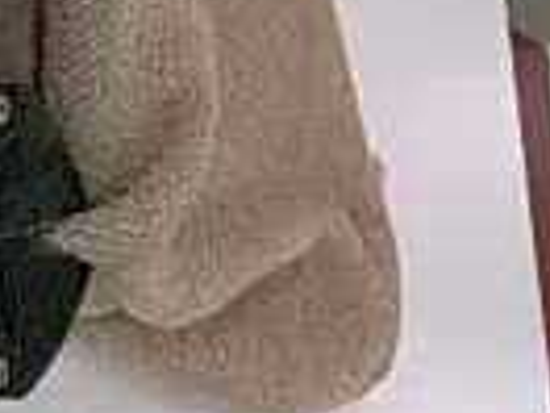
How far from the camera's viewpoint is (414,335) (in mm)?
393

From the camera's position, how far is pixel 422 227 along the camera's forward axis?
0.417m

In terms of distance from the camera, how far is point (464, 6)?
491 mm

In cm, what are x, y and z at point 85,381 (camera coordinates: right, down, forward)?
(-5.2, 4.9, 26.1)

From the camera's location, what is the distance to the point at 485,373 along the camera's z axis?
439 mm

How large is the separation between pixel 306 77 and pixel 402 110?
0.095m

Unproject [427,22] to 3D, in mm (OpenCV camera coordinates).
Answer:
(78, -92, 453)

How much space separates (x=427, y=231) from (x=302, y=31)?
4.97 inches

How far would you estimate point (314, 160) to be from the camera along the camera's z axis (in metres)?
0.333

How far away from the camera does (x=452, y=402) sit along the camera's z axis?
41.0 centimetres

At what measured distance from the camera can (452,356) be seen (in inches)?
16.40

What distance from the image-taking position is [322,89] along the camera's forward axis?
340 mm

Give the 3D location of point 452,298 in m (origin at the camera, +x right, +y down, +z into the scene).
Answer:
(0.086, 0.044, 0.427)

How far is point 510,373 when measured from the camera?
46.1 centimetres
